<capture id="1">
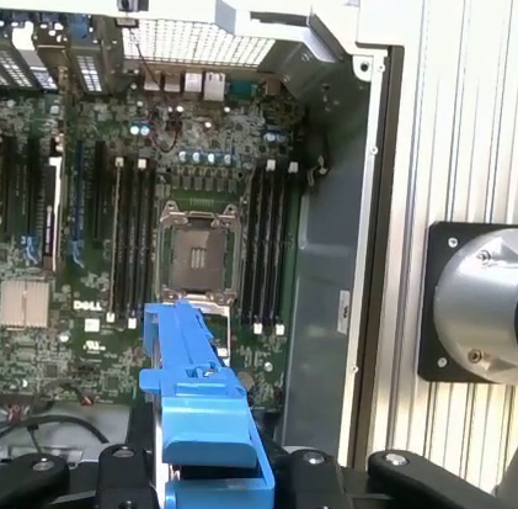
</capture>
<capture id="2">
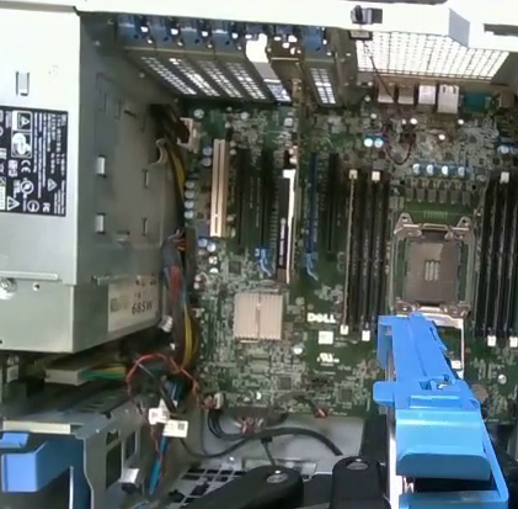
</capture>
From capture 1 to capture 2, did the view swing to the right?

no

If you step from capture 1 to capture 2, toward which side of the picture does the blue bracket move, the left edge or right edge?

right edge

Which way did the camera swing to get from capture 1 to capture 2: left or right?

left

